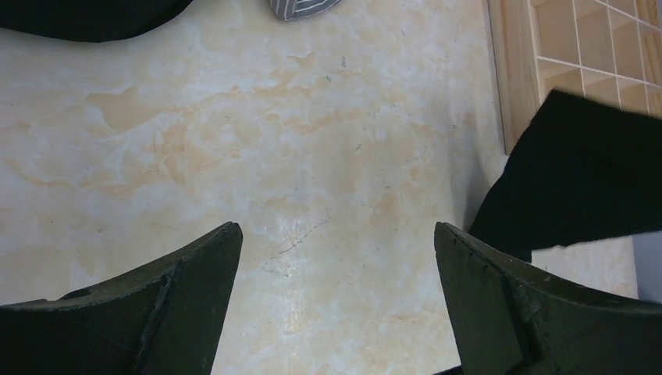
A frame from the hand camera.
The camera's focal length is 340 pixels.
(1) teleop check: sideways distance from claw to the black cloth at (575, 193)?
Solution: Right by 7.8 inches.
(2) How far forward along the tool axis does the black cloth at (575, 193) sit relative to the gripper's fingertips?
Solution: 3.7 inches.
